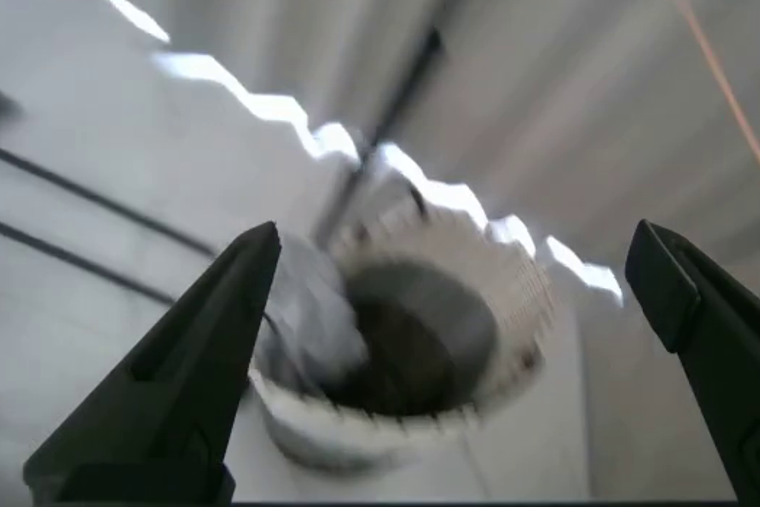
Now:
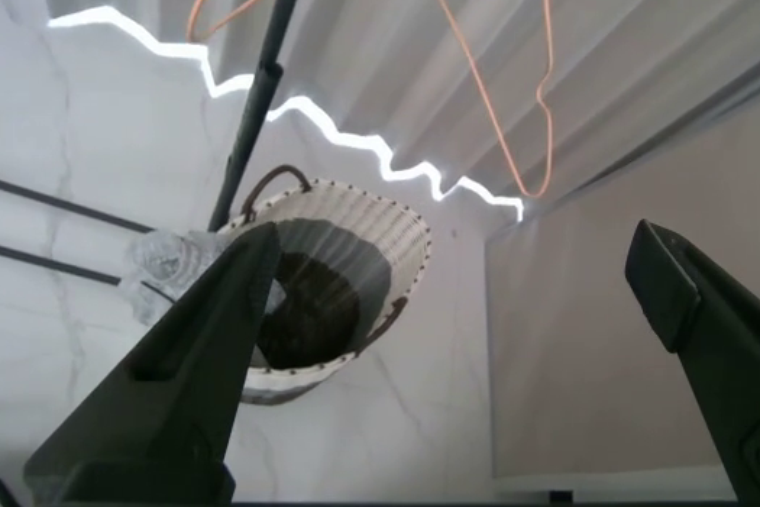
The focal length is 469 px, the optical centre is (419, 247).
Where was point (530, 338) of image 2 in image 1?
[644, 438]
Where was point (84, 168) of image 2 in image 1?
[180, 193]
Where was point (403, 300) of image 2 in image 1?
[537, 355]
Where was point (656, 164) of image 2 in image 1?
out of view
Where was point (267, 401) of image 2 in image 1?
[337, 476]
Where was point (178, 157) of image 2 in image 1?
[272, 194]
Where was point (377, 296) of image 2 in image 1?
[479, 359]
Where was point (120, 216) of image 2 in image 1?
[206, 244]
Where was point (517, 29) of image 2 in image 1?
[646, 84]
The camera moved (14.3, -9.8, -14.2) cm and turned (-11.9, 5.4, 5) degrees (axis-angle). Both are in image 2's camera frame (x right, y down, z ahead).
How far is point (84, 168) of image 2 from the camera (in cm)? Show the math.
In image 1: (180, 193)
Lens distortion: small
Without the rotation = (180, 193) rotated by (11.9, -5.4, -5) degrees = (100, 110)
Disparity in y = 110 - 168 = -58 px
Pixels from centre = 110 - 247 = -137 px
Depth = (focal length * move down - pixels from centre * move ahead) / disparity = (469 * (-9.8) - (-137) * (-14.2)) / (-58) = (-4596.2 - 1945.4) / (-58) = -6541.6 / (-58) = 112.8 cm
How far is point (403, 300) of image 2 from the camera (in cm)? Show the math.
In image 1: (537, 355)
Lens distortion: small
Without the rotation = (537, 355) rotated by (11.9, -5.4, -5) degrees = (493, 246)
Disparity in x = 493 - 403 = 90 px
Pixels from centre = 493 - 419 = 74 px
Depth = (focal length * move right - pixels from centre * move ahead) / disparity = (469 * 14.3 - 74 * (-14.2)) / 90 = (6706.7 - (-1050.8)) / 90 = 7757.5 / 90 = 86.2 cm
